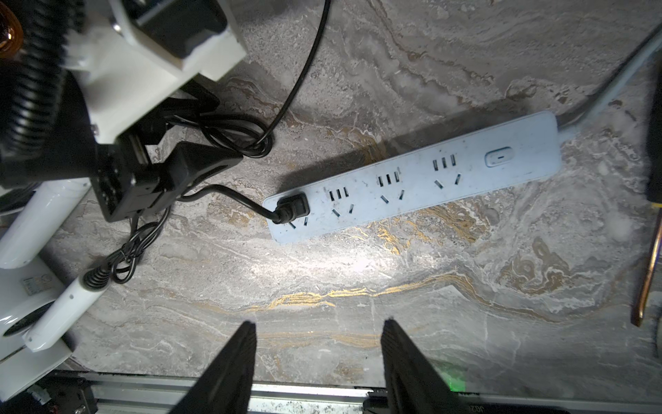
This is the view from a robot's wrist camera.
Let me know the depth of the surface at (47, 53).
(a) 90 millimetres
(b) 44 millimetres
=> (a) 90 millimetres
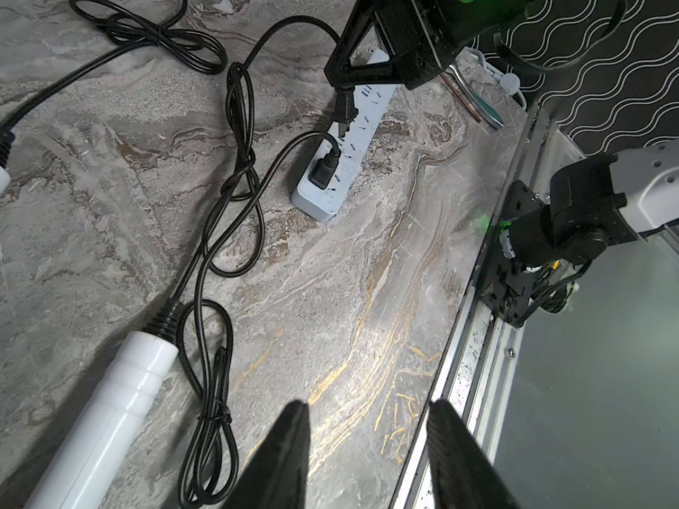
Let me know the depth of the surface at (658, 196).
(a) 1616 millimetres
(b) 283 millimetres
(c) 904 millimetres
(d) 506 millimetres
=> (b) 283 millimetres
